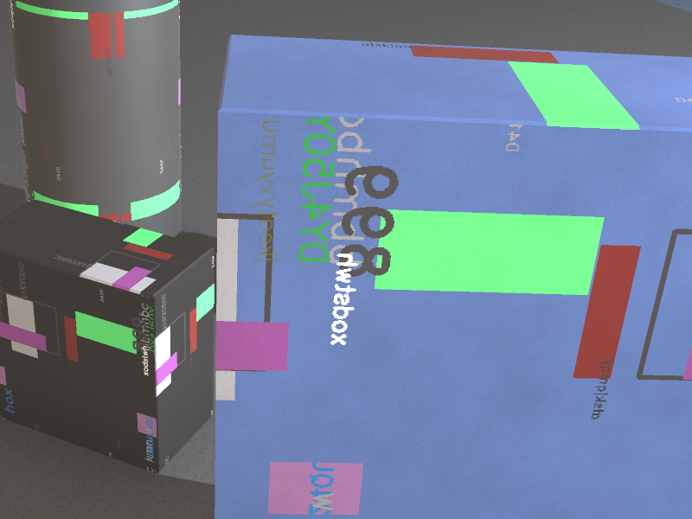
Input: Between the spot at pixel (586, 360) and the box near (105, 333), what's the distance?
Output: Looks like 21.0 cm.
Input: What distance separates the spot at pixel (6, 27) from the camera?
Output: It's roughly 98.9 cm from the lens.
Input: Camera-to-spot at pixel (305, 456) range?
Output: The camera is 29.0 cm from the spot at pixel (305, 456).
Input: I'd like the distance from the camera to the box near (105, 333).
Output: Its depth is about 41.0 cm.
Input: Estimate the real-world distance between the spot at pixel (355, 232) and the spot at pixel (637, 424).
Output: Close to 10.5 cm.
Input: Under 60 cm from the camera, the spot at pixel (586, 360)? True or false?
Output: true
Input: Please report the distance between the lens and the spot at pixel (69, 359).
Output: Roughly 42.5 cm from the viewpoint.
